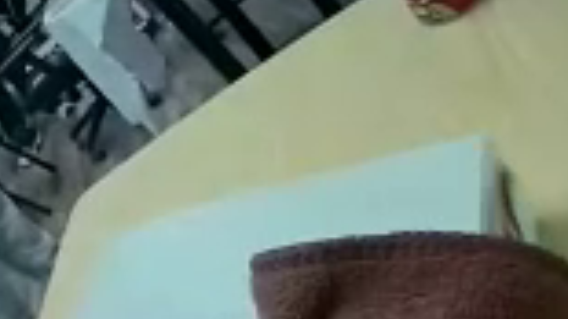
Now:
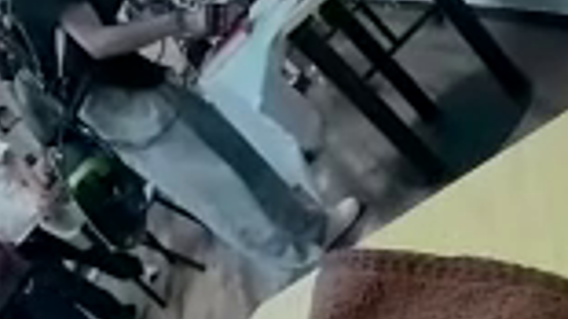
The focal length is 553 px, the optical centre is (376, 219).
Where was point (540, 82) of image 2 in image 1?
hidden
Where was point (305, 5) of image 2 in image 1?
out of view
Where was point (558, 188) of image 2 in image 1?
[286, 84]
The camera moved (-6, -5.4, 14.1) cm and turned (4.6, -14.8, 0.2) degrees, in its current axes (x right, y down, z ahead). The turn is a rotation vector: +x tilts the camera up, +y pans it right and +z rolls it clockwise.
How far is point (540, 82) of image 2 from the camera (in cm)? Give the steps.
Match in image 1: hidden, so can't triangulate
Estimated depth ≈ 173.7 cm
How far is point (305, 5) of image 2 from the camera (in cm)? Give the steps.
Match in image 1: out of view, so can't triangulate
Estimated depth ≈ 122.3 cm
